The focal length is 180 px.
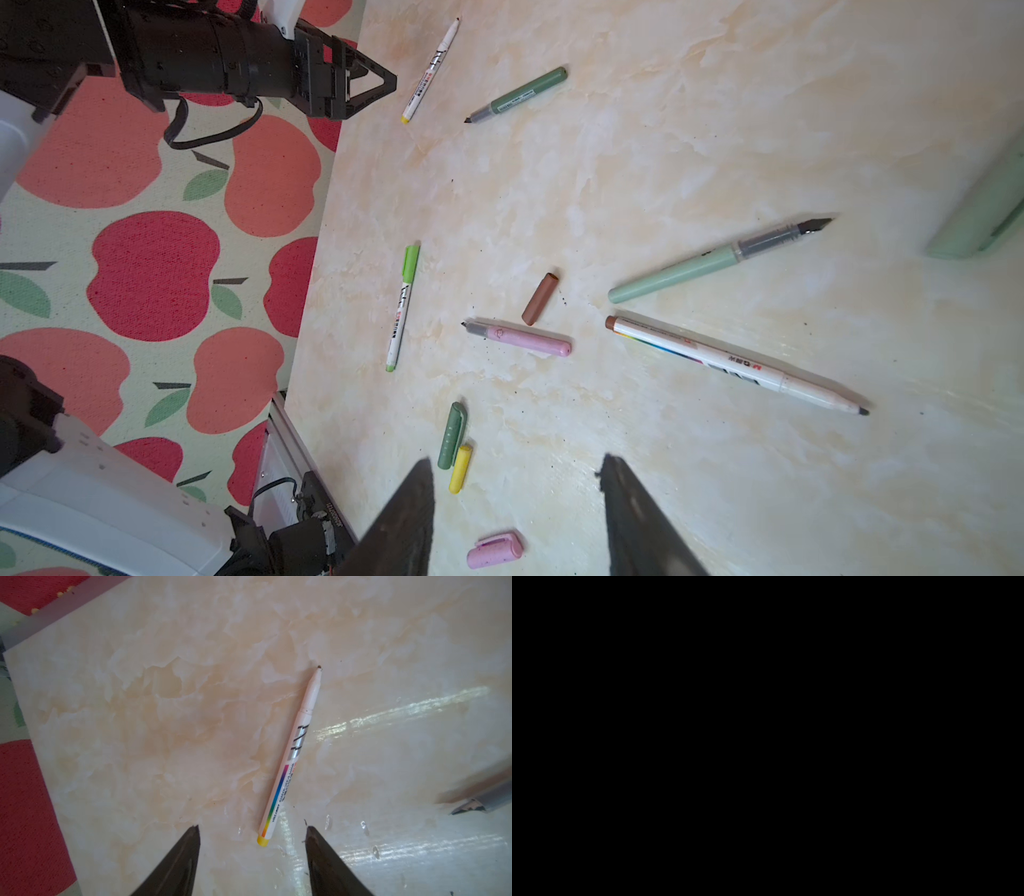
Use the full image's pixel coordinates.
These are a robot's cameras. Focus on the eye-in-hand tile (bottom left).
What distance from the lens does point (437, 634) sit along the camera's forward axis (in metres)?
0.112

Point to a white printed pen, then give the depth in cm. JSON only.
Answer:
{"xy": [291, 756], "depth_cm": 12.8}

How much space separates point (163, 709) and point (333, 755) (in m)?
0.143

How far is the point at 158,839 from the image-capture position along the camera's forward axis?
169 mm

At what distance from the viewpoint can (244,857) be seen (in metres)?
0.153

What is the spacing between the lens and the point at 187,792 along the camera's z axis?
0.158 metres

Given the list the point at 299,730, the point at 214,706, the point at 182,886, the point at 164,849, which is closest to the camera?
the point at 182,886

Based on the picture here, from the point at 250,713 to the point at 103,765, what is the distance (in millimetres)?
153

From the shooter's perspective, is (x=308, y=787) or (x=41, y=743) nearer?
(x=308, y=787)

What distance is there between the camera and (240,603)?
0.134m

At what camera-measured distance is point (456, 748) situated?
116 mm

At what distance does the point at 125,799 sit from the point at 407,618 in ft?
0.862

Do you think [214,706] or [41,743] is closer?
[214,706]

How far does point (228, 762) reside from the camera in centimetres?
14.8

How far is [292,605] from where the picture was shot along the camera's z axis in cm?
12.7

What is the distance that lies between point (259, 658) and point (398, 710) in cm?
10.1

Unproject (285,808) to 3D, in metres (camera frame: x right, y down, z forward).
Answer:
(0.026, 0.057, 0.143)

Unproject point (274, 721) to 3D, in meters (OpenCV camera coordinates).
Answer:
(0.017, -0.008, 0.138)
